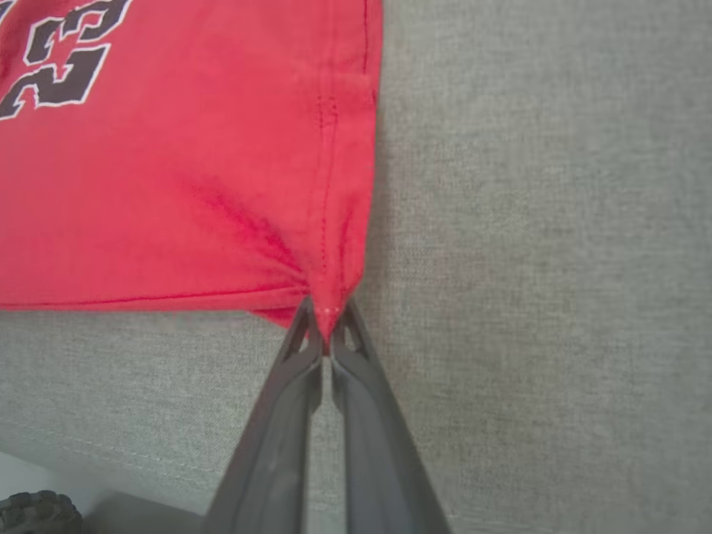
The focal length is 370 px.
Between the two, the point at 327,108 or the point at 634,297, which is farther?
the point at 327,108

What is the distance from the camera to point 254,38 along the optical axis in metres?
0.156

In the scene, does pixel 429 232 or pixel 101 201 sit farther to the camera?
pixel 101 201

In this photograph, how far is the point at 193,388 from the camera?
12.9cm

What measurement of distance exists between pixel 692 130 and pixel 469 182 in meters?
0.063

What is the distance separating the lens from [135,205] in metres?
0.146

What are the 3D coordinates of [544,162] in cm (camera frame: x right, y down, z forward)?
(5.7, -3.1, 11.6)

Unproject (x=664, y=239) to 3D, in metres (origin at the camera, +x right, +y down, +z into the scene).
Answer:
(0.082, -0.007, 0.100)

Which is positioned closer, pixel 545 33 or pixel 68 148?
pixel 545 33

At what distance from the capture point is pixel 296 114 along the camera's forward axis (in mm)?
141

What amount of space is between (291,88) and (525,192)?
93 millimetres

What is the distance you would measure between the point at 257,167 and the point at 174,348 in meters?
0.075

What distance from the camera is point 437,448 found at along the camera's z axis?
0.338 ft

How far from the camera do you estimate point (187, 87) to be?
0.158 meters

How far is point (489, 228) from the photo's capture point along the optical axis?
113 millimetres

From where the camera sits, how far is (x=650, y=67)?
12.0cm

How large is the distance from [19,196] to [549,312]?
22.2 cm

